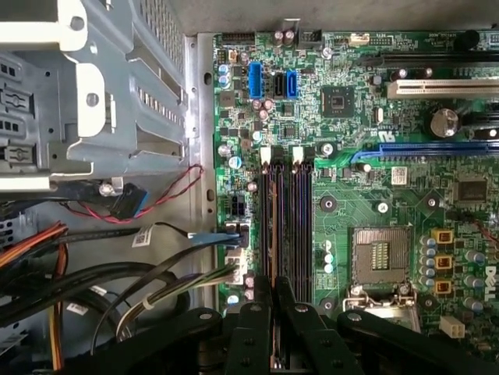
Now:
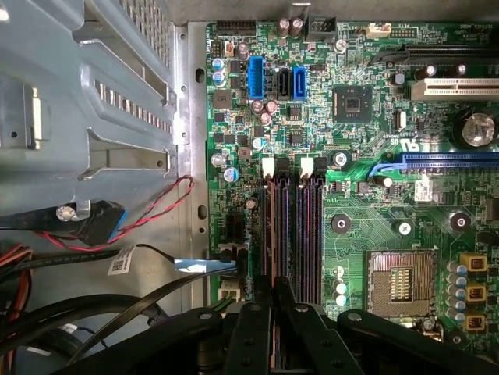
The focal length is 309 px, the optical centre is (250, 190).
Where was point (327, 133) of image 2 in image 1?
[316, 126]
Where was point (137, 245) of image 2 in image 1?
[156, 223]
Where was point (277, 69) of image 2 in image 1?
[273, 73]
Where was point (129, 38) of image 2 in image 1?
[156, 53]
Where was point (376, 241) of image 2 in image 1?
[359, 218]
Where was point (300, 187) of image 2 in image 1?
[293, 172]
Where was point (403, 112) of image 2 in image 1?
[380, 109]
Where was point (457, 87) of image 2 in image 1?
[424, 87]
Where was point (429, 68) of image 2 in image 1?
[401, 71]
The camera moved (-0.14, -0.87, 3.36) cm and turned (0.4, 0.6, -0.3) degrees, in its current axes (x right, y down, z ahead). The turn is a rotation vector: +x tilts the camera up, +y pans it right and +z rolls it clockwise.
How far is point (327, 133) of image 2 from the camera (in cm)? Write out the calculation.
Match in image 1: (316, 126)
Lens distortion: small
Without the rotation = (316, 126) rotated by (-0.4, -0.6, 0.3) degrees = (313, 129)
Parallax in x = 313 − 327 = -14 px
Pixels from centre = 313 − 250 = 63 px
Depth = (focal length × move right − pixels from centre × move ahead) / parallax = (309 × (-0.14) − 63 × 3.36) / (-14) = (-43.26 − 211.68) / (-14) = -254.94 / (-14) = 18.2 cm
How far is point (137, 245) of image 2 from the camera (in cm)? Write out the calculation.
Match in image 1: (156, 223)
Lens distortion: small
Without the rotation = (156, 223) rotated by (-0.4, -0.6, 0.3) degrees = (152, 225)
Parallax in y = 225 − 245 = -20 px
Pixels from centre = 225 − 190 = 35 px
Depth = (focal length × move down − pixels from centre × move ahead) / parallax = (309 × (-0.87) − 35 × 3.36) / (-20) = (-268.83 − 117.6) / (-20) = -386.43 / (-20) = 19.3 cm
